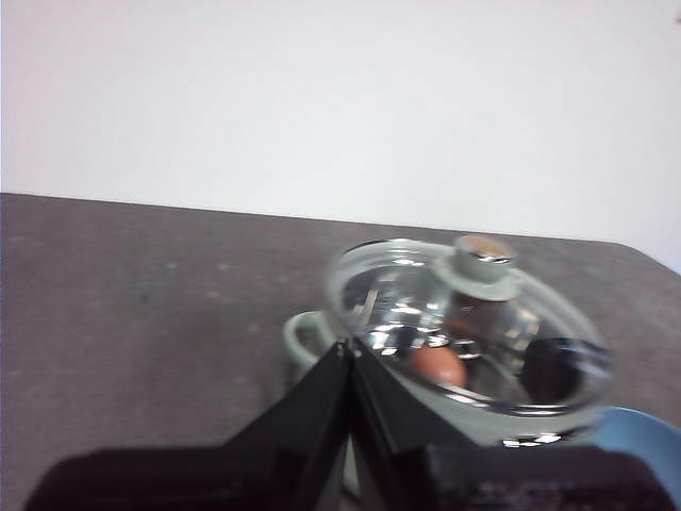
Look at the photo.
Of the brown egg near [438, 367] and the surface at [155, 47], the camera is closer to the brown egg near [438, 367].
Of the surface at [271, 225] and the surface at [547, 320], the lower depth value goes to the surface at [547, 320].
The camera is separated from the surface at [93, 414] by 396 millimeters.
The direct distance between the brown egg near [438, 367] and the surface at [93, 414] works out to 287 millimeters.
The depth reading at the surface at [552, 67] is 875 millimeters.
